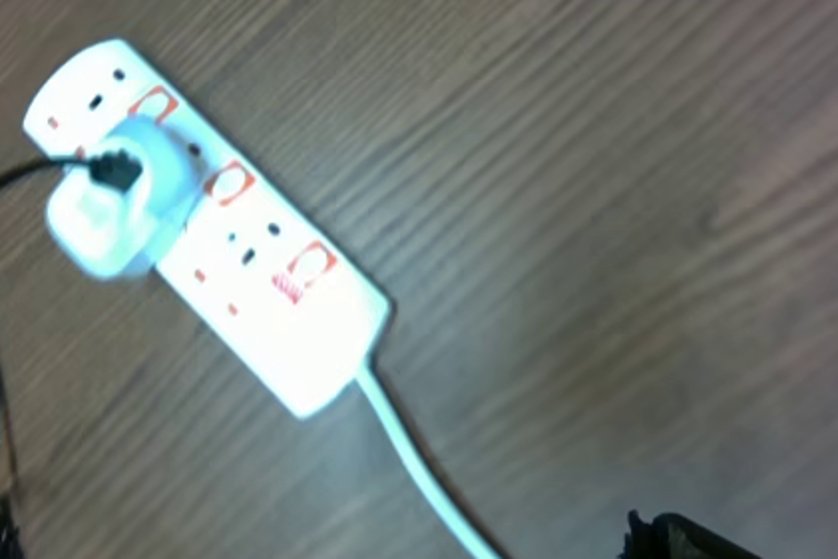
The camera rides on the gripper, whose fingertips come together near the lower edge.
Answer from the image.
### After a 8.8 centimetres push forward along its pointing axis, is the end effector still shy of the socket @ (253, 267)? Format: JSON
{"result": true}

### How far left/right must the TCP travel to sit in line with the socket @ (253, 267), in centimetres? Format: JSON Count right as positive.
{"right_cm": -3.6}

